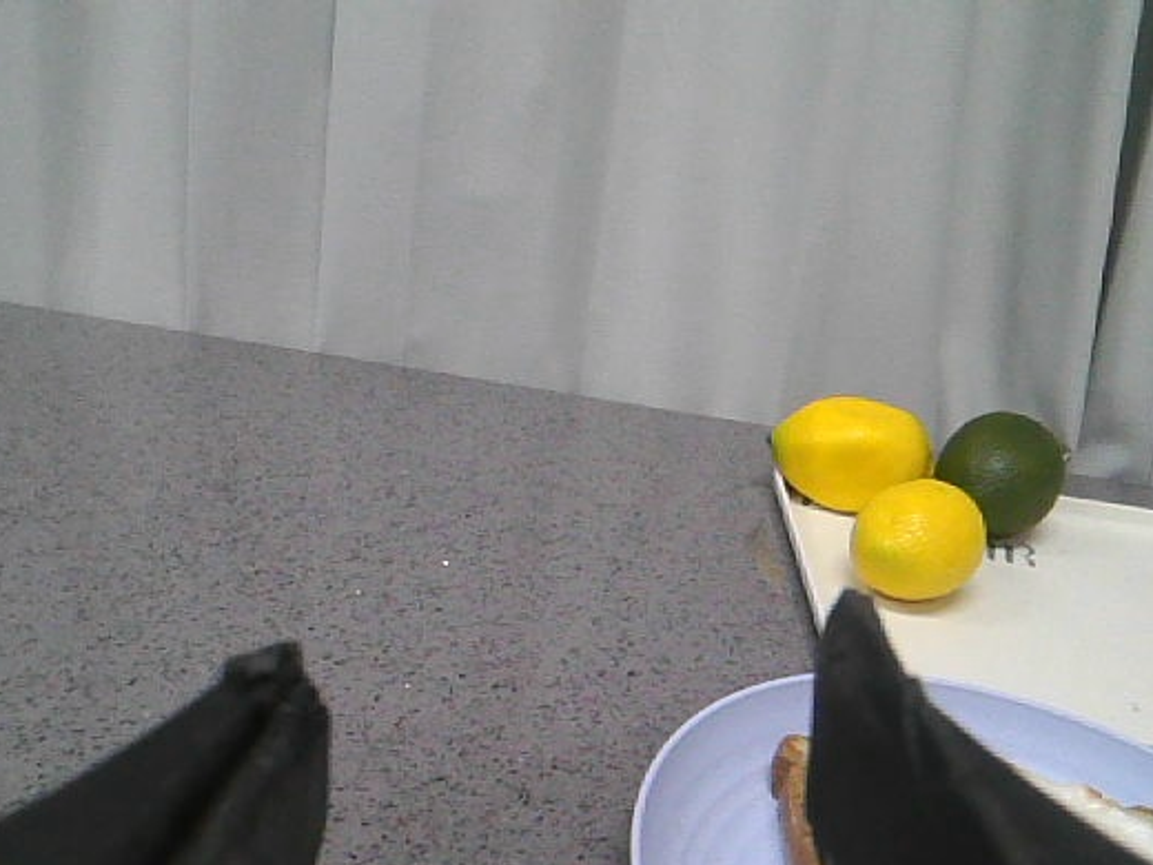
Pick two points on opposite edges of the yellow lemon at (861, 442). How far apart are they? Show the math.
Real span ≈ 7.8 cm
Edges: (787, 481), (914, 415)
Apparent span = sqrt((914 - 787)^2 + (481 - 415)^2) = 143 px
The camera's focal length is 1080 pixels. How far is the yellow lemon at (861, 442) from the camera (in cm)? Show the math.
Depth = focal length * real span / apparent span = 1080 * 7.8 / 143 = 58.9 cm
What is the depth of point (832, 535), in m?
0.585
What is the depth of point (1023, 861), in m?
0.078
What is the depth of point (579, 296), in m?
0.731
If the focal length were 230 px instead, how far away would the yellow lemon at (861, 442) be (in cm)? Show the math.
Depth = focal length * real span / apparent span = 230 * 7.8 / 143 = 12.5 cm
